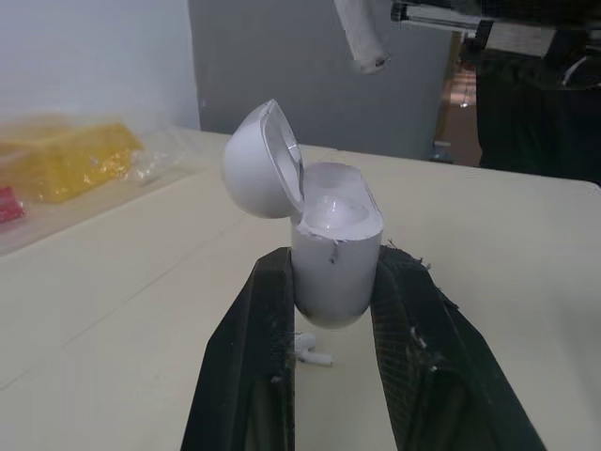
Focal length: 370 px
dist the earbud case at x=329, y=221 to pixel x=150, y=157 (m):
0.482
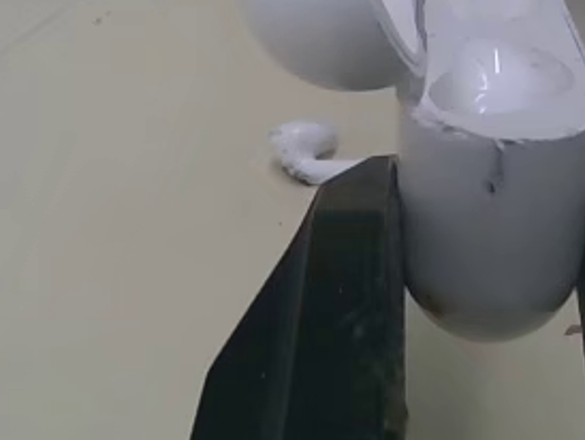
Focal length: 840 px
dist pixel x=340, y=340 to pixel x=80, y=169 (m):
0.197
